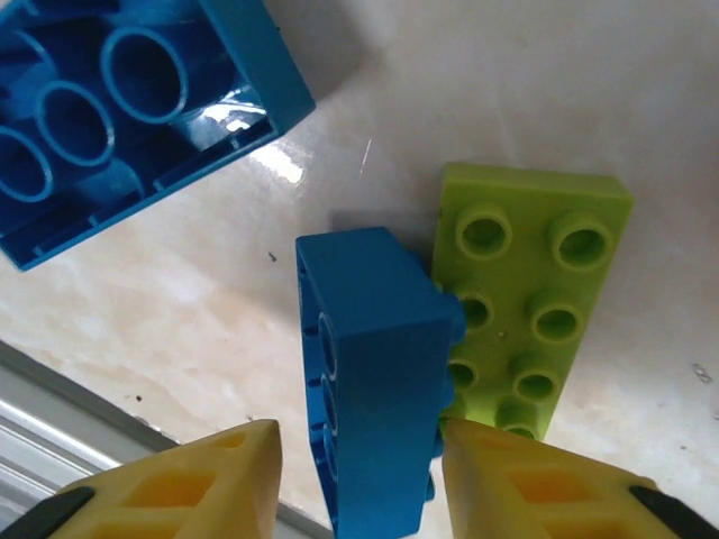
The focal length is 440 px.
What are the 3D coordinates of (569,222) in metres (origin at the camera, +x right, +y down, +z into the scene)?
(0.035, -0.009, 0.073)

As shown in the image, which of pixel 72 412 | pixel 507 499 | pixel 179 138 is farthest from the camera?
pixel 72 412

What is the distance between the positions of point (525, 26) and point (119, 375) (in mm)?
138

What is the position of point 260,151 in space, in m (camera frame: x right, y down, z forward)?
(-0.020, -0.025, 0.088)

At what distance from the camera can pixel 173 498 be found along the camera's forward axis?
0.07 meters

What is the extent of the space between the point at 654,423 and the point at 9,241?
14.7 cm

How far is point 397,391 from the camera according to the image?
71 mm

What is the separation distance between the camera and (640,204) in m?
0.08

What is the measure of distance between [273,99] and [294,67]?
1.5cm

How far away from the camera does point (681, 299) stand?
3.50 inches

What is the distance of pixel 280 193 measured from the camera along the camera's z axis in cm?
9.2

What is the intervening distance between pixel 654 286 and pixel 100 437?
0.603 ft

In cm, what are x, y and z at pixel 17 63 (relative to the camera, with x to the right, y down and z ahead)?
(-5.7, -3.5, 7.3)

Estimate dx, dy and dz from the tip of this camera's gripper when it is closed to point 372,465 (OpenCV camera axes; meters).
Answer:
(0.002, 0.000, -0.012)

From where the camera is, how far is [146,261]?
0.11 metres

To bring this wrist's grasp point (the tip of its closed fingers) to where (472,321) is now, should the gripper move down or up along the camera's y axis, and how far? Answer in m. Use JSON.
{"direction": "up", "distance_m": 0.026}

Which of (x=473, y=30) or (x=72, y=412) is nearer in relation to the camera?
(x=473, y=30)

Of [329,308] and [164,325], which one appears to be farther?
[164,325]

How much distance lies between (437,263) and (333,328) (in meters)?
0.03

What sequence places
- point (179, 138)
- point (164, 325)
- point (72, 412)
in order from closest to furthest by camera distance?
point (179, 138) → point (164, 325) → point (72, 412)

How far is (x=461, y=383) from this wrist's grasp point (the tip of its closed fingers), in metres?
0.02

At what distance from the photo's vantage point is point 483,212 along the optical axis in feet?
0.24

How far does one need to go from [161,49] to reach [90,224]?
33 mm

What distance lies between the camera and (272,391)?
125mm

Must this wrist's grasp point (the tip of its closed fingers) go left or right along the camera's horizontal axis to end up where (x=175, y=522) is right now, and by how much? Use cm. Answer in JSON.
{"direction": "left", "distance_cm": 2.5}

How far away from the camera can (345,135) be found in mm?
84

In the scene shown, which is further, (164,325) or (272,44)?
(164,325)
